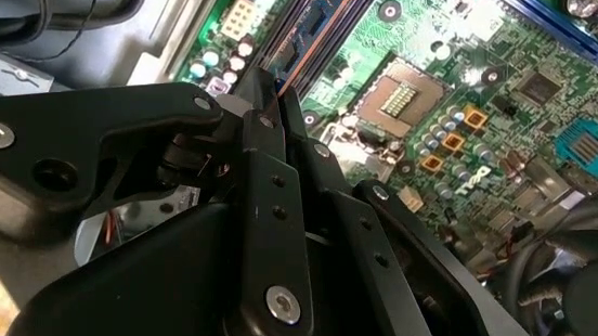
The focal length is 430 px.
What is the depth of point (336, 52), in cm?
22.6
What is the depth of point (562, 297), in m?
0.21
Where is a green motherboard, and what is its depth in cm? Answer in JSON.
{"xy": [447, 98], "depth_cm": 24.8}
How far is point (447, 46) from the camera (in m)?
0.23
